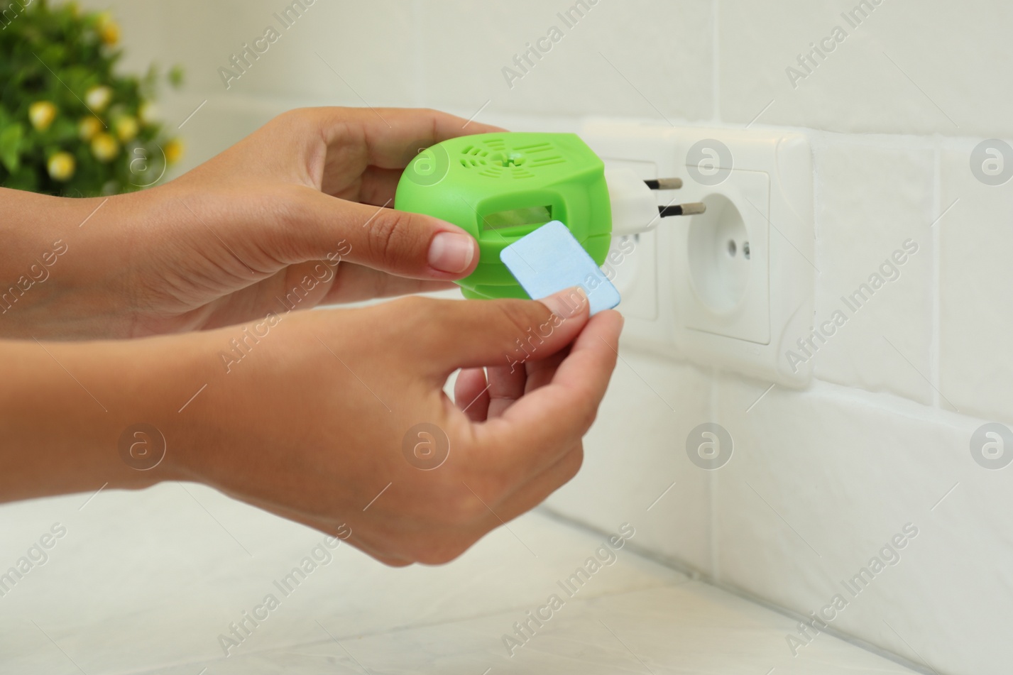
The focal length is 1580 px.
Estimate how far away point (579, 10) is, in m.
0.560
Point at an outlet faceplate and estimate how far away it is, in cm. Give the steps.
Location: (719, 248)
Edges: (692, 130), (753, 375)
Span in the image = √((753 - 692)² + (375 - 130)²) = 252 px
Real span ≈ 8.2 cm
Distance from the camera = focal length · real span / span in the image = 1580 · 8.2 / 252 = 51.4 cm
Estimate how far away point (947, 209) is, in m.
0.442
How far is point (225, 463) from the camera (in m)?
0.395
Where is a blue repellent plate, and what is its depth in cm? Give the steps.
Location: (558, 267)
Edges: (510, 244), (618, 297)
Span in the image = √((618 - 510)² + (297 - 244)²) = 120 px
Real span ≈ 3.4 cm
Distance from the camera = focal length · real span / span in the image = 1580 · 3.4 / 120 = 44.8 cm
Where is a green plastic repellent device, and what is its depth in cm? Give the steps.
Location: (510, 195)
Edges: (397, 193), (639, 184)
Span in the image = √((639 - 397)² + (193 - 184)²) = 242 px
Real span ≈ 7.2 cm
Distance from the camera = focal length · real span / span in the image = 1580 · 7.2 / 242 = 47.0 cm
